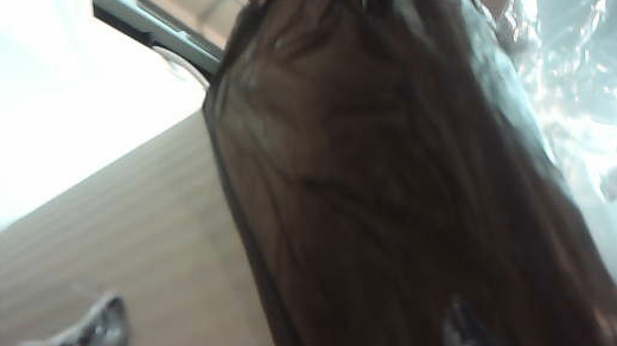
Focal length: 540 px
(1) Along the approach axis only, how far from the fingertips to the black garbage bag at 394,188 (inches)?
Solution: 1.9 in.
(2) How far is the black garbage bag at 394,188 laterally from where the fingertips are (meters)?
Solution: 0.024 m to the right.
